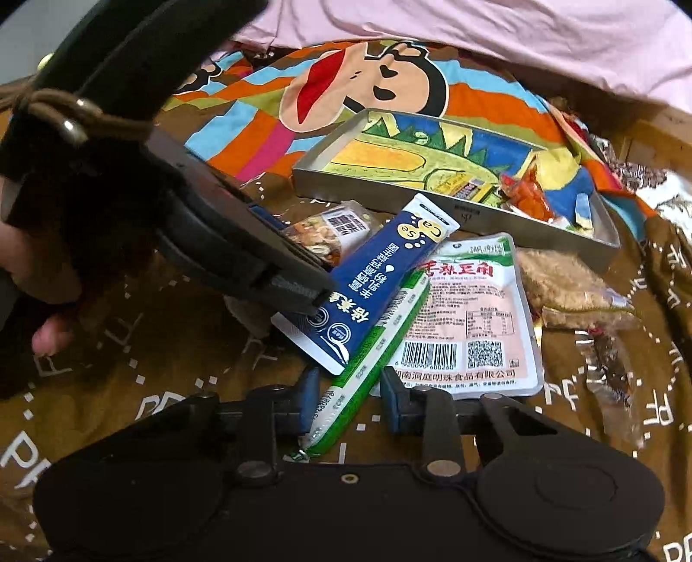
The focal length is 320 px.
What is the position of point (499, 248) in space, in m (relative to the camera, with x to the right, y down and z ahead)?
(0.120, -0.039, 0.237)

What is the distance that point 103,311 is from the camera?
152mm

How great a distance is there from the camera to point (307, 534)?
0.040 meters

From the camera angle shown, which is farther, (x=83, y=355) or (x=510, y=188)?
(x=510, y=188)

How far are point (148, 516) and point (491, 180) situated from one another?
44.4 centimetres

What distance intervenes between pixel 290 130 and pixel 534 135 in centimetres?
40.7

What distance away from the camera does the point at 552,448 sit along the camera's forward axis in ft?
0.185

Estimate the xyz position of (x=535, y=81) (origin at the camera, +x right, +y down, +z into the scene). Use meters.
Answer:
(0.426, -0.499, 0.526)

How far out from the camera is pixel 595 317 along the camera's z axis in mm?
168

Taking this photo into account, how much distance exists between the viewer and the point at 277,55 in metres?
0.675

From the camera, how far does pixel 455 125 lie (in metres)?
0.436

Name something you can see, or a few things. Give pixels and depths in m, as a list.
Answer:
- nut bar [320,238]: 0.209 m
- slim green stick packet [372,346]: 0.164 m
- dark wrapped snack [610,359]: 0.158 m
- white-and-pink pouch [476,311]: 0.194 m
- blue stick packet [376,281]: 0.184 m
- floss cake [562,281]: 0.194 m

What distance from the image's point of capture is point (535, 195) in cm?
30.0

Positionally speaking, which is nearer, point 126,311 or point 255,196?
point 126,311

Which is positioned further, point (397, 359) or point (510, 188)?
point (510, 188)

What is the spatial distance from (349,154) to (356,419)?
36.2cm

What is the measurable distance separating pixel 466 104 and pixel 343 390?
0.548 m

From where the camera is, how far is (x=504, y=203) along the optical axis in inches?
13.23
